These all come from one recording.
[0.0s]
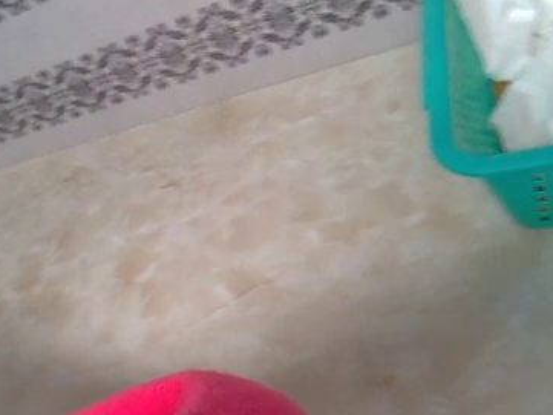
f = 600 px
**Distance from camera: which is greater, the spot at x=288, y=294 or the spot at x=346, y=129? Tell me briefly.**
That would be the spot at x=346, y=129.

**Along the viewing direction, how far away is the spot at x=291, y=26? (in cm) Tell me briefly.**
Its depth is about 58.9 cm.

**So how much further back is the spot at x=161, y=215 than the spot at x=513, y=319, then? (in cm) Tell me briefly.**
Around 20.2 cm, I think.

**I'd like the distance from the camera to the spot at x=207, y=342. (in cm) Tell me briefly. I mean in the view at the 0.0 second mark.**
Maybe 45.7 cm.

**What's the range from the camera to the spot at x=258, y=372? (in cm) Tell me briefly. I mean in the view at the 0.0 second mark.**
Roughly 42.3 cm.

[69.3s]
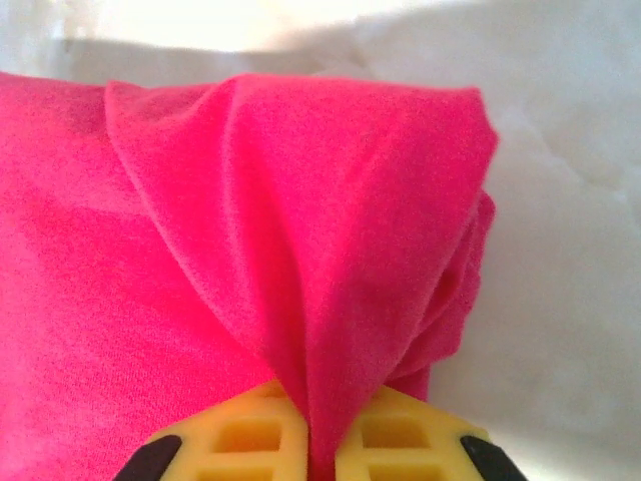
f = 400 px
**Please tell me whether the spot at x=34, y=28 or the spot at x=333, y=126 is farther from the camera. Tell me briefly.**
The more distant is the spot at x=34, y=28.

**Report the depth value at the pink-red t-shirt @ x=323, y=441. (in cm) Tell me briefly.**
6.5 cm.

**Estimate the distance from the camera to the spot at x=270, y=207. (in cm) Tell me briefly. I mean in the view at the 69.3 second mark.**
That's 8.1 cm.

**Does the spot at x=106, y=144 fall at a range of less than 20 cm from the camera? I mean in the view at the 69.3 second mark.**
yes

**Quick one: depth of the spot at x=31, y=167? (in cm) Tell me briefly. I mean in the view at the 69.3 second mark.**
About 10.9 cm from the camera.

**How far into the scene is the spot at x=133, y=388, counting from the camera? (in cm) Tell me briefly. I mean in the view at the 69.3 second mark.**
Depth: 10.3 cm.

